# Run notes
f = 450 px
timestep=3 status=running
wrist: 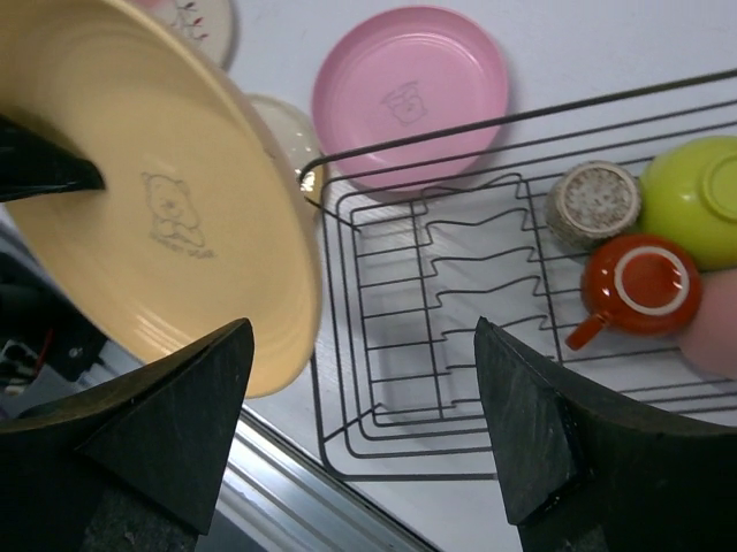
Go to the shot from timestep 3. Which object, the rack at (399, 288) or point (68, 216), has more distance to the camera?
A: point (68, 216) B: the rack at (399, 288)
B
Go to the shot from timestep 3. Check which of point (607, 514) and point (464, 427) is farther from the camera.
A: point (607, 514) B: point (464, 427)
B
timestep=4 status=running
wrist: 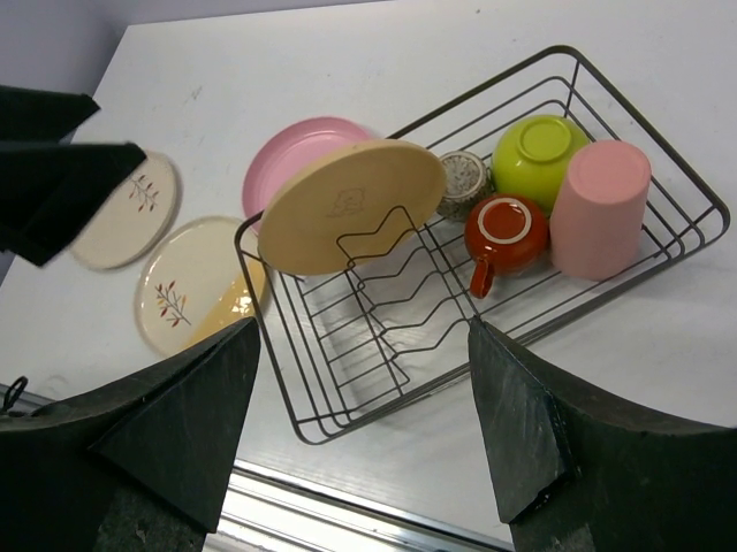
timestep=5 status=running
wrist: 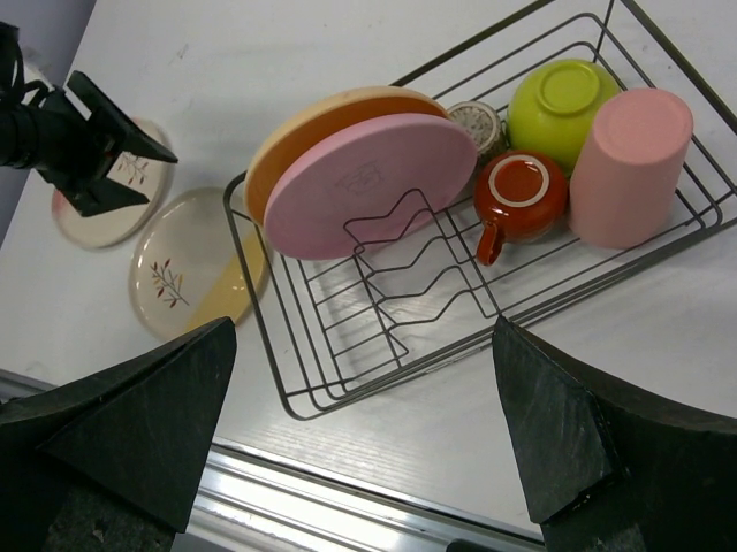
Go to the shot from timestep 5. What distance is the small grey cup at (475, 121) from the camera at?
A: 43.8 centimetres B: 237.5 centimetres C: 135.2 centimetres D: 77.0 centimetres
A
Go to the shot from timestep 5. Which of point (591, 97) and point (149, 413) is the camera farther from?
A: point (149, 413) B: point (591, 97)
B
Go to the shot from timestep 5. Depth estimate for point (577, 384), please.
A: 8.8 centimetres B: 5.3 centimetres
A
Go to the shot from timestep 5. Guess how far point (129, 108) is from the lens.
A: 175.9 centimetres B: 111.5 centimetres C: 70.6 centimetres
C
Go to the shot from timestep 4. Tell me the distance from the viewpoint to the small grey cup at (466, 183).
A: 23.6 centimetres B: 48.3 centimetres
B
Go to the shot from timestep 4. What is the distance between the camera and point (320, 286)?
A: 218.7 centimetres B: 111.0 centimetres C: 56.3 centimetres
C
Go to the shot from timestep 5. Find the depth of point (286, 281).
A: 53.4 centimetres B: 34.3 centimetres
A
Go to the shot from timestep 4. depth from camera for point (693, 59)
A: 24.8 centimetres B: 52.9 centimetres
B
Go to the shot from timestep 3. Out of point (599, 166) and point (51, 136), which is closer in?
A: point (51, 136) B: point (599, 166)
A
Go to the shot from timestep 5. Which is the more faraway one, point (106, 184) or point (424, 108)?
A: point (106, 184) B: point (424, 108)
A
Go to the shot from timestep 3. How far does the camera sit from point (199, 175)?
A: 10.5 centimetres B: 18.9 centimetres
B
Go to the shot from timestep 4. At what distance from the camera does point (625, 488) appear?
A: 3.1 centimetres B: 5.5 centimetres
B
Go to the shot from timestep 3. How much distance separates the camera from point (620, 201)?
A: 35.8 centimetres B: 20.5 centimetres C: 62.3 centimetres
A
